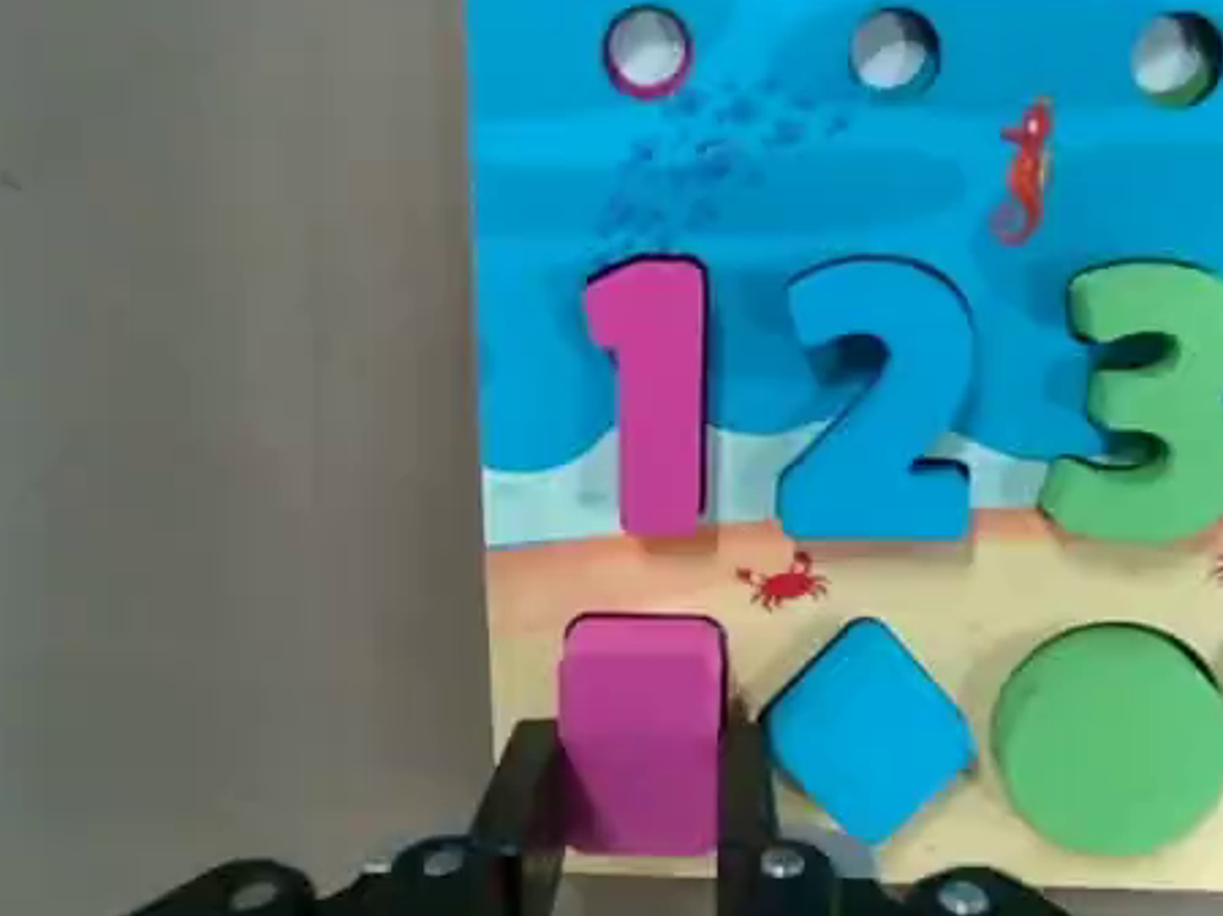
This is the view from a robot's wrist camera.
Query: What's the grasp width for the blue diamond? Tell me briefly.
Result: That'd be about 0.026 metres.
